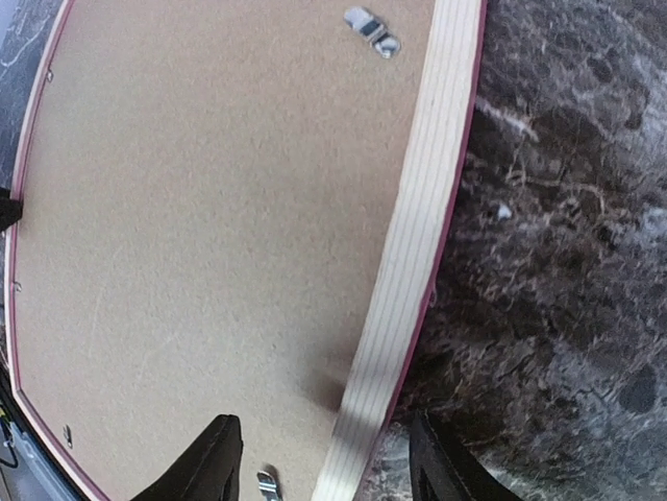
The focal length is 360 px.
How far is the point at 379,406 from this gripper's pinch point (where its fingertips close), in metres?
0.021

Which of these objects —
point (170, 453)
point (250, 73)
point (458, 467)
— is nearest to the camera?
point (458, 467)

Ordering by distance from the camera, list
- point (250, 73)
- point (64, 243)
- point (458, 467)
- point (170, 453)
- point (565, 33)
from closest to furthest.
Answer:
point (458, 467), point (565, 33), point (250, 73), point (170, 453), point (64, 243)

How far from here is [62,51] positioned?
8.41 inches

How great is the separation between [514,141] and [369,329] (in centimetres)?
7.5

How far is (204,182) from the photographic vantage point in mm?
142

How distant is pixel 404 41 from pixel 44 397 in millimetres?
357

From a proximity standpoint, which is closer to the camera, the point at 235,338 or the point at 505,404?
the point at 505,404

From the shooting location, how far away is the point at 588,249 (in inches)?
3.49

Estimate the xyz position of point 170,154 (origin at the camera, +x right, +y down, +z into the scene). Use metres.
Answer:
(-0.071, -0.044, 0.150)

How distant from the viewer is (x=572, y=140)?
0.089 meters

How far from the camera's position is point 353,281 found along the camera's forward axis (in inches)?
4.60

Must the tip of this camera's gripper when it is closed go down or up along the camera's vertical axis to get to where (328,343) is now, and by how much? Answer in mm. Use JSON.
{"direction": "up", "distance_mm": 20}

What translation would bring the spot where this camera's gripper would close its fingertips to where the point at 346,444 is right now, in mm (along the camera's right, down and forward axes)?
(7, 14, 17)

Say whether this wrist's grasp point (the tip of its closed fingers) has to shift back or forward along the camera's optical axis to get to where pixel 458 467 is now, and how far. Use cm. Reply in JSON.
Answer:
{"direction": "back", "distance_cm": 3.1}

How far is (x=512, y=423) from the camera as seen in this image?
0.098 meters

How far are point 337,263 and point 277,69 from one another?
79 mm

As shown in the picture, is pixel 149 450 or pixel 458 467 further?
pixel 149 450

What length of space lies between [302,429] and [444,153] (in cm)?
10.9

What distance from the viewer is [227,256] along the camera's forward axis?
137mm

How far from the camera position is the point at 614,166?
0.084 meters

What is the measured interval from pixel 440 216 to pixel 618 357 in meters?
0.076

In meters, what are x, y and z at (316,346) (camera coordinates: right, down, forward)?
(-0.003, 0.033, 0.122)

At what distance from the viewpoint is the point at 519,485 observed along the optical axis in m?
0.095

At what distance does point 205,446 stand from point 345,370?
2.27 inches

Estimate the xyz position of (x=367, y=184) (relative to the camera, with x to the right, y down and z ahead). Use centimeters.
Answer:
(1.4, -2.2, 11.5)

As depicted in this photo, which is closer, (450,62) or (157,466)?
(450,62)
